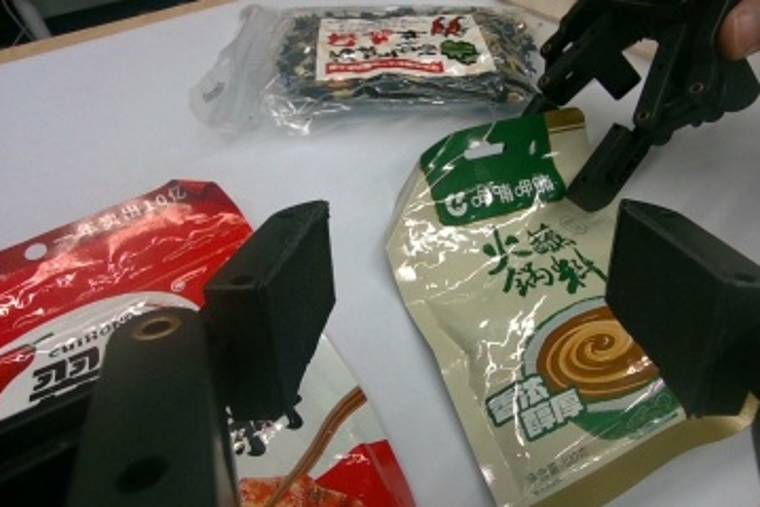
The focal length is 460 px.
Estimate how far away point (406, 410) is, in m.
0.174
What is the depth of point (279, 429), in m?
0.159
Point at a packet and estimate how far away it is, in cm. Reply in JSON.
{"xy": [575, 423], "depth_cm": 16.2}
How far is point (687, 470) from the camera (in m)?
0.166
